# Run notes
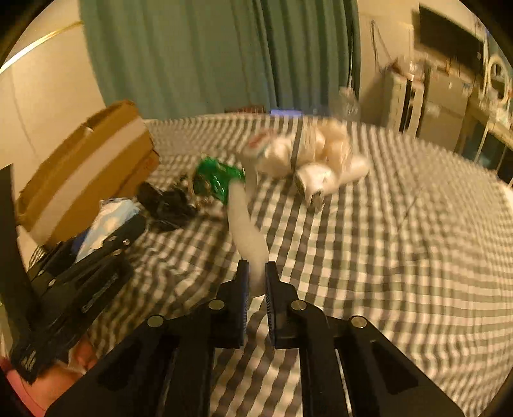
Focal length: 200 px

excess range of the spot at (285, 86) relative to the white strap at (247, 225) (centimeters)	148.6
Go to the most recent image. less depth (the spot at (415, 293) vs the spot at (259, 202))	spot at (415, 293)
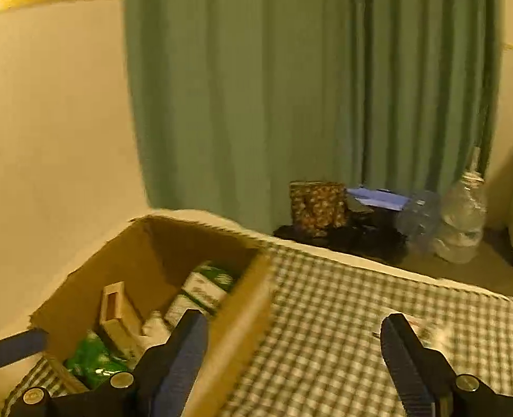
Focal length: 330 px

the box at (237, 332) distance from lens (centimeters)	34.3
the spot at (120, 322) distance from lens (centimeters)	36.7
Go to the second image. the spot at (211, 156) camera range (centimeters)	104.8
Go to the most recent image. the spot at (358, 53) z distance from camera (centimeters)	175.9
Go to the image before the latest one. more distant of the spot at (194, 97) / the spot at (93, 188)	spot at (194, 97)
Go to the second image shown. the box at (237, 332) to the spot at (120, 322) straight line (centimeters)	15.4
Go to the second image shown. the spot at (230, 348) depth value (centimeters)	33.5
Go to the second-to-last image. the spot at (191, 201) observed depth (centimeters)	24.1
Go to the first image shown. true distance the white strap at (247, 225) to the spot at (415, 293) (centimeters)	17.0
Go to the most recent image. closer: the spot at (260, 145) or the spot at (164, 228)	spot at (164, 228)
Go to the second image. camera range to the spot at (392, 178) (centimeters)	202.1
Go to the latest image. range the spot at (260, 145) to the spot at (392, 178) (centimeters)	117.6
